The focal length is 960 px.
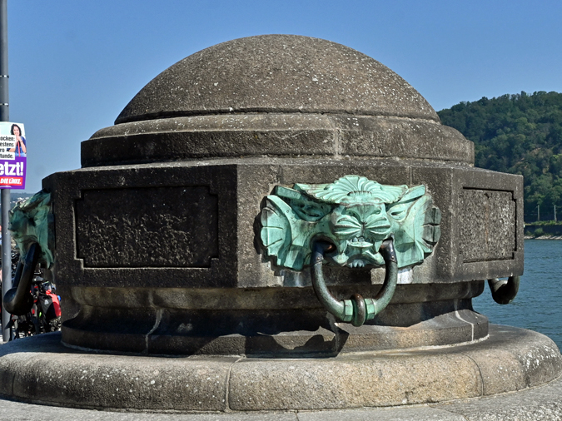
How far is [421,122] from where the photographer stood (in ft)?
22.0

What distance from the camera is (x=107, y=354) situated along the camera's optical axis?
20.7 feet

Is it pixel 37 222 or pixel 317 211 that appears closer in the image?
pixel 317 211

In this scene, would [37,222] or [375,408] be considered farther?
[37,222]

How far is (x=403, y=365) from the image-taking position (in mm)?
5536

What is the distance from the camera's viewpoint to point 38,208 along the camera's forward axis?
7.00 meters

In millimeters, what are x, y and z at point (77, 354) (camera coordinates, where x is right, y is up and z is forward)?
(-1302, -926, 6289)

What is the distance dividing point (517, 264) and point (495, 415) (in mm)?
2052

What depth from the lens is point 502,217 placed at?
6784mm

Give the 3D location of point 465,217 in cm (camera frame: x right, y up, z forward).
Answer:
(122, -5, 629)

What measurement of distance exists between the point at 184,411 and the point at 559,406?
213 cm

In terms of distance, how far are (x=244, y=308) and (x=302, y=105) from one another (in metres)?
1.42

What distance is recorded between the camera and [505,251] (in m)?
6.83

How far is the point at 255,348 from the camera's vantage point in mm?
5937

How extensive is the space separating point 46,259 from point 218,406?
221 cm

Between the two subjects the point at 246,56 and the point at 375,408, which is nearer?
the point at 375,408

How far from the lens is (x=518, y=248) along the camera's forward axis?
280 inches

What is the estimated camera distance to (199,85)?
665 cm

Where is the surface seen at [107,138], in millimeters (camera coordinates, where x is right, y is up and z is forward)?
(-1180, 493, 6709)

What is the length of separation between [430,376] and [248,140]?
74.3 inches

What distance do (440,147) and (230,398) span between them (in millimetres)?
2345
